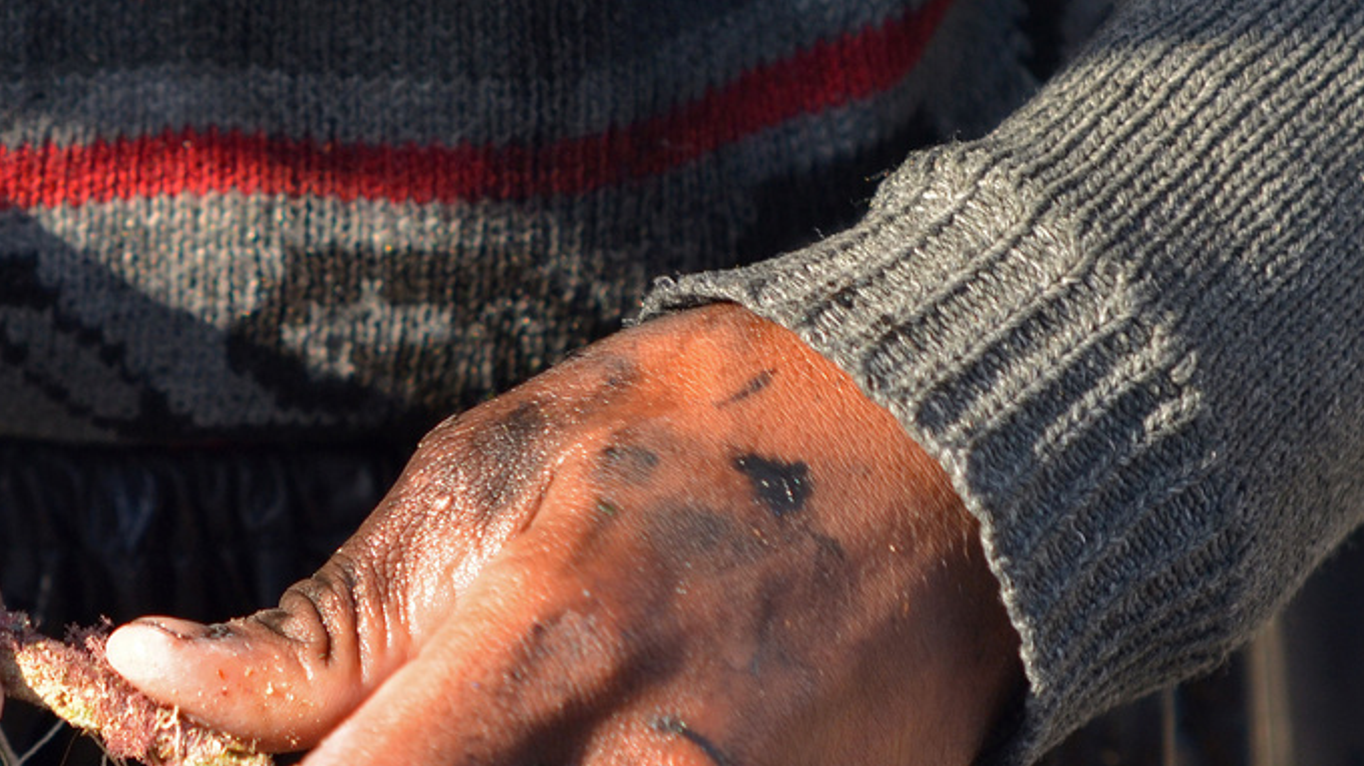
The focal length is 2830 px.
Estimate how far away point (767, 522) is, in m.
0.41
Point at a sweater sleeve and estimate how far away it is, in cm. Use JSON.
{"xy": [1358, 91], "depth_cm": 45.2}
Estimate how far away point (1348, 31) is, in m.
0.46
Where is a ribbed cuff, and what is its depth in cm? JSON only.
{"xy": [1026, 438], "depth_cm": 41.6}
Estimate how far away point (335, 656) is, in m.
0.41
